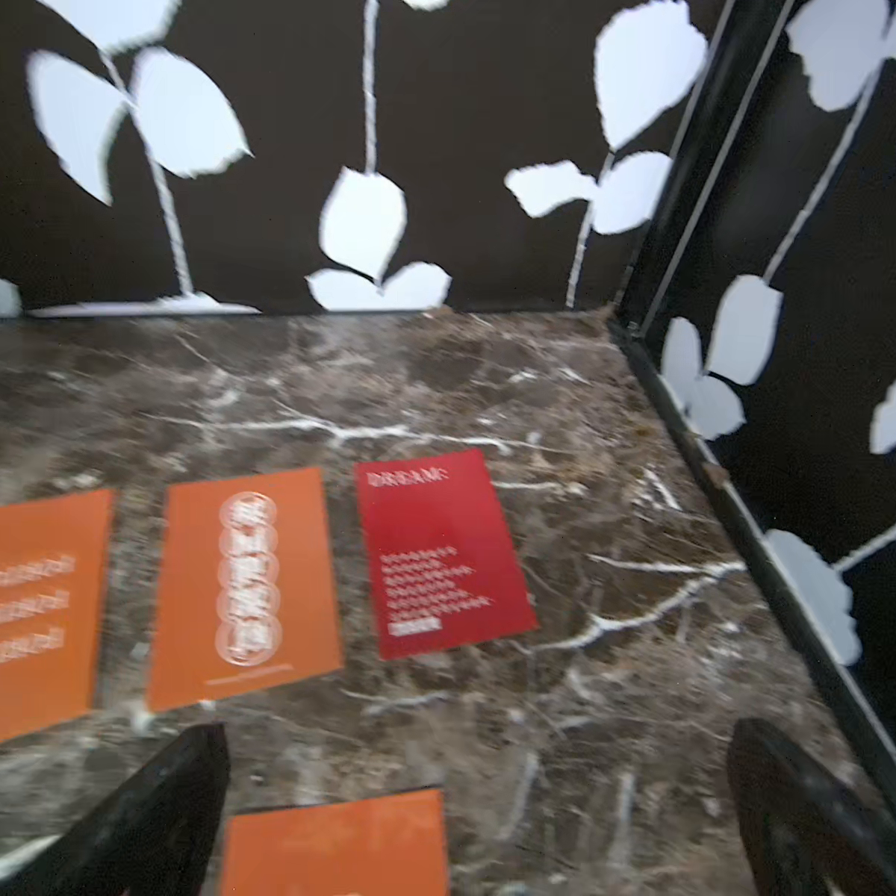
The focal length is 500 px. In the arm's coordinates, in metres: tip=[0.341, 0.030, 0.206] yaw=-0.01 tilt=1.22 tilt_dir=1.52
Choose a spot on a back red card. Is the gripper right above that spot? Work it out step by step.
Back red card: at (442, 551)
Going straight down, the gripper lands at: (420, 877)
Gap right in the picture ≈ 0.002 m
Gap up in the picture ≈ 0.165 m
Picture right, in the arm's axes = (cos(yaw), sin(yaw)) = (cos(-0.01), sin(-0.01)) = (1.000, -0.010)
Picture up, in the arm's axes = (-sin(yaw), cos(yaw)) = (0.010, 1.000)
Move = gap right × picture right + gap up × picture up = 0.002 × (1.000, -0.010) + 0.165 × (0.010, 1.000) = (0.004, 0.165) m
Target = tip + move = (0.341, 0.030) + (0.004, 0.165) = (0.345, 0.195) m
Distance to move = √(0.004² + 0.165²) = 0.165 m
Lined up (within 0.02 m)? 0.165 ≥ 0.02, so no
